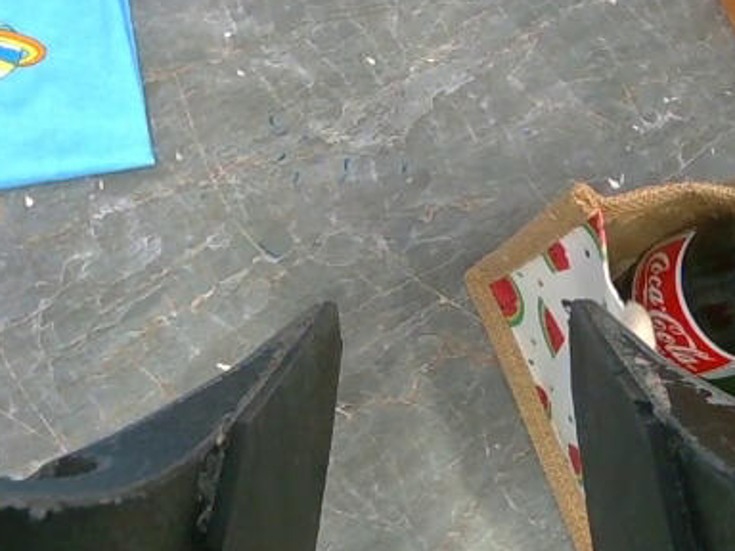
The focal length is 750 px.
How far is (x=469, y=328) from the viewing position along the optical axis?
39.4cm

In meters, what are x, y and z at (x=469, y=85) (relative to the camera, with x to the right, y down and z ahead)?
(0.060, -0.111, 0.427)

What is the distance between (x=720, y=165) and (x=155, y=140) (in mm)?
329

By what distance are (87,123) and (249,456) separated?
0.336m

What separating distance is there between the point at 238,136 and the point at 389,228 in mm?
93

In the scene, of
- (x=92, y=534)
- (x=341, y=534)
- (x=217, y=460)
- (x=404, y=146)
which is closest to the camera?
(x=92, y=534)

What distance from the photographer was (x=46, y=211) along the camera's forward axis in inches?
15.00

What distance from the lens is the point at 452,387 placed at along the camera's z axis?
0.386 meters

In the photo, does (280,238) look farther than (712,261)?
Yes

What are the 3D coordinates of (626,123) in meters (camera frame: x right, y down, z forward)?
(0.158, -0.093, 0.435)

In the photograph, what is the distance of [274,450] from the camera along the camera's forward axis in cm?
9.9

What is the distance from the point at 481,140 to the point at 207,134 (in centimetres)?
14.9

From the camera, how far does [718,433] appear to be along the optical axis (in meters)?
0.081

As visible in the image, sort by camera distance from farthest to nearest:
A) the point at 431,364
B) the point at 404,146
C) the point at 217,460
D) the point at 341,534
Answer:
the point at 404,146
the point at 431,364
the point at 341,534
the point at 217,460

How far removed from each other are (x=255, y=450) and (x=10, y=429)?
0.306 m

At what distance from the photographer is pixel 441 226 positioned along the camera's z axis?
405 millimetres

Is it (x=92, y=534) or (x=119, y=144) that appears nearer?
(x=92, y=534)

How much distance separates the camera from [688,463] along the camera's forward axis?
7.3 cm

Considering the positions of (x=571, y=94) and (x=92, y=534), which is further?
(x=571, y=94)

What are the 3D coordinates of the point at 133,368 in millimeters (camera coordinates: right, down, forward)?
(-108, 43, 369)

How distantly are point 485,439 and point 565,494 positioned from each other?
0.048 metres

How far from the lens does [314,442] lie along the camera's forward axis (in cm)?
12.5

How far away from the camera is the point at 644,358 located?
0.353 ft
